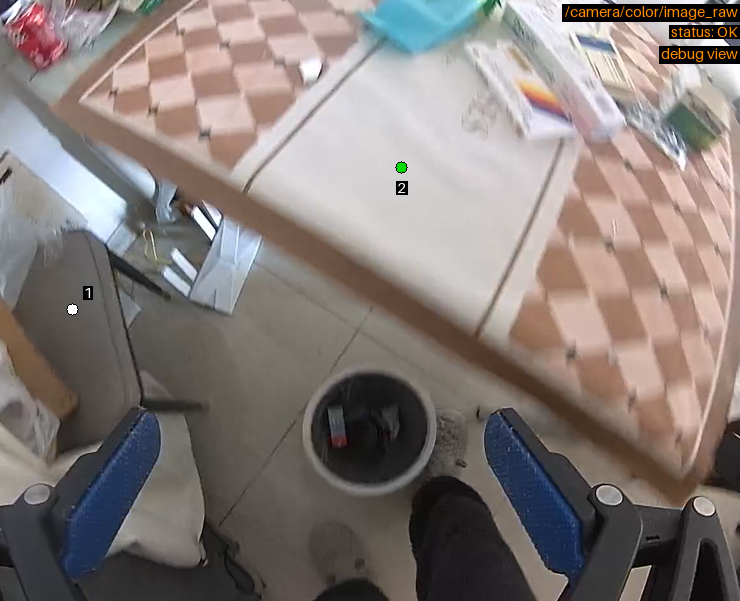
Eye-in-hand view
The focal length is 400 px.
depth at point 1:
54.7 cm
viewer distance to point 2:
32.8 cm
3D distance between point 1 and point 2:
59.9 cm
